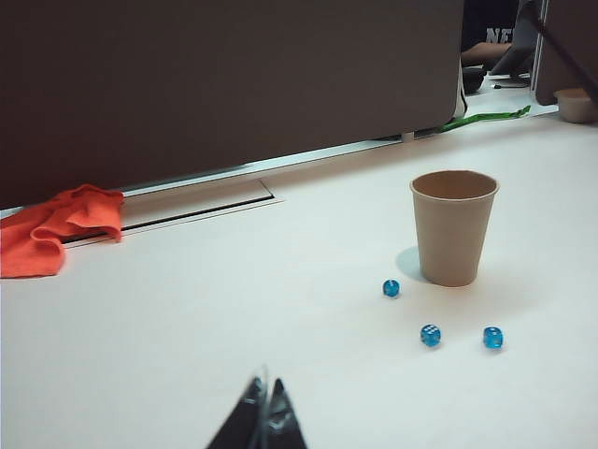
> What's the distance from my viewpoint to the spot at (x=386, y=170)?
69.3 centimetres.
> between the spot at (x=175, y=30) and the spot at (x=120, y=430) which is further from camera
The spot at (x=175, y=30).
> Between the spot at (x=120, y=430) and the spot at (x=377, y=36), what's the distance?
66.5 centimetres.
> Range to the spot at (x=377, y=36)?
70.9 centimetres.
> How far does the spot at (x=333, y=263) lie from the point of view of this shot?
45.2 centimetres.
> What's the range from the camera to the spot at (x=234, y=278)?
44.2 centimetres.
